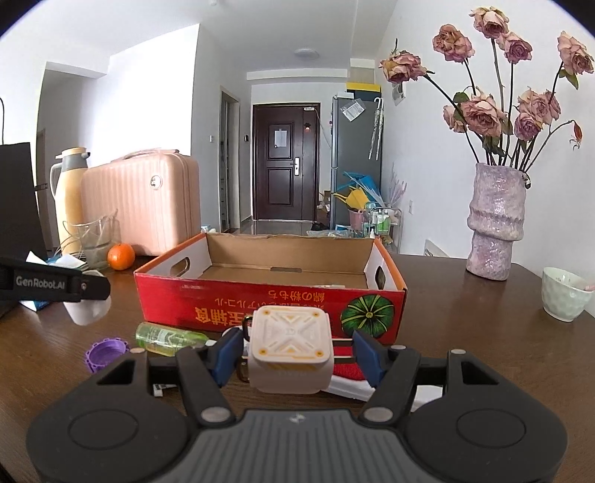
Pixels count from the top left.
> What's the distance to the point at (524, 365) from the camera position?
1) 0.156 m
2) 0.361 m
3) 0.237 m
3)
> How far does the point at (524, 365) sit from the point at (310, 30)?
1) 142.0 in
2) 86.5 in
1)
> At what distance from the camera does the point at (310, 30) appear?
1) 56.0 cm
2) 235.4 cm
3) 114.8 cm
2)
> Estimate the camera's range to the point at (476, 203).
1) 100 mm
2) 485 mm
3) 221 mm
2)
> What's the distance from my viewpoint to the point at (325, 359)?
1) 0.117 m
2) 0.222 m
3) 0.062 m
1)
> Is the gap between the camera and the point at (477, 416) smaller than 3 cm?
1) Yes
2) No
2)
